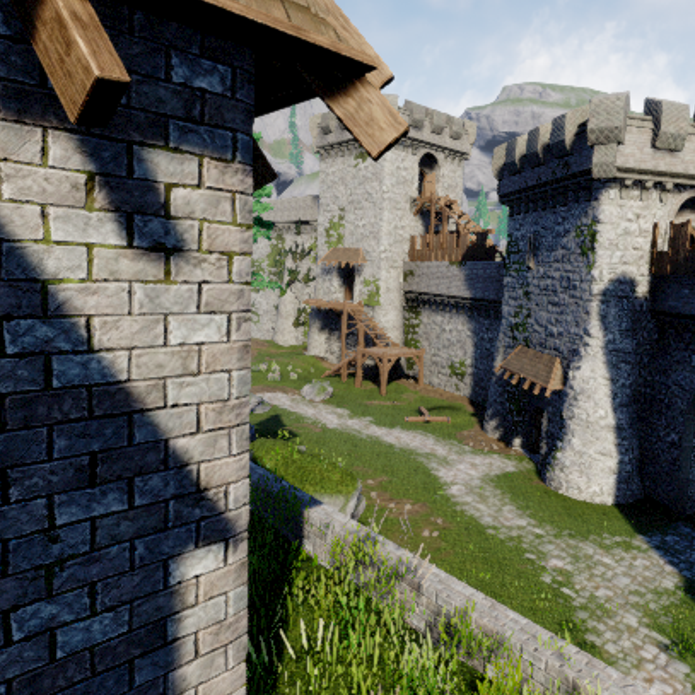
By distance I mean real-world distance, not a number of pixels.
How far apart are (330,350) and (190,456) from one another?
1913 inches

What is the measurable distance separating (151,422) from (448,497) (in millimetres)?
21791

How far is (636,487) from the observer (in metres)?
23.2

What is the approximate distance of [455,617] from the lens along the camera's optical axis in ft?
26.2

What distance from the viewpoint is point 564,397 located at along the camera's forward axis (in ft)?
80.4

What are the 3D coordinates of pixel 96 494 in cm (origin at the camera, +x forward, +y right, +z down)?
(323, -136, 80)

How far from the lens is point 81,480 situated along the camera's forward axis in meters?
3.18

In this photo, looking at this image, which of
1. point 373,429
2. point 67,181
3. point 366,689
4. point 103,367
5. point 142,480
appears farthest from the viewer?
point 373,429

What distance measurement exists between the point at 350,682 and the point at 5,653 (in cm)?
440

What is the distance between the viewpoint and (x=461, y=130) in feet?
158

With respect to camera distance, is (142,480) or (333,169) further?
(333,169)

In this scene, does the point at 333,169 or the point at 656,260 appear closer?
the point at 656,260

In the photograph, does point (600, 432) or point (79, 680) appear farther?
point (600, 432)

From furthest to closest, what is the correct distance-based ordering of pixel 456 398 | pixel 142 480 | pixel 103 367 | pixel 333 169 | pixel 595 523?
1. pixel 333 169
2. pixel 456 398
3. pixel 595 523
4. pixel 142 480
5. pixel 103 367

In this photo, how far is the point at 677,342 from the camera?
21958mm

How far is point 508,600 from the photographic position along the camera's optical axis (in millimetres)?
16269

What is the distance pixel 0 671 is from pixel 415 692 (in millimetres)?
4618

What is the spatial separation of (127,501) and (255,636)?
15.2ft

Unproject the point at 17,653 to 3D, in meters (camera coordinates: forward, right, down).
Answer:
(3.12, -1.68, 1.57)

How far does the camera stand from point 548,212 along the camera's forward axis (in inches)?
1042

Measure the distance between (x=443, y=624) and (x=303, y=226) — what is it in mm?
55605

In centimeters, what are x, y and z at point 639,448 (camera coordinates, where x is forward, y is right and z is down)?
(2391, 1339, 460)

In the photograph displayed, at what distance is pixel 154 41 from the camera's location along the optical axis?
120 inches
